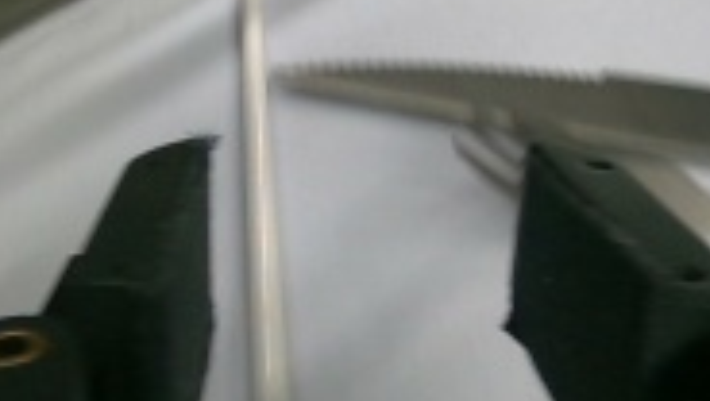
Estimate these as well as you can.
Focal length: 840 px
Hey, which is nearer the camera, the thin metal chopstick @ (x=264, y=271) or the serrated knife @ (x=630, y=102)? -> the thin metal chopstick
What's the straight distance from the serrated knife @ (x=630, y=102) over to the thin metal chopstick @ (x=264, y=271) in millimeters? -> 87 millimeters
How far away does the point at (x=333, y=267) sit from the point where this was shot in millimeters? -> 159 millimeters
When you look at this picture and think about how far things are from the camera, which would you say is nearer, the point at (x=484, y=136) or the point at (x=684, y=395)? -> the point at (x=684, y=395)
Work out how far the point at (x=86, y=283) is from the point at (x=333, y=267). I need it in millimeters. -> 88 millimeters
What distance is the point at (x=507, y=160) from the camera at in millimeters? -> 172 millimeters
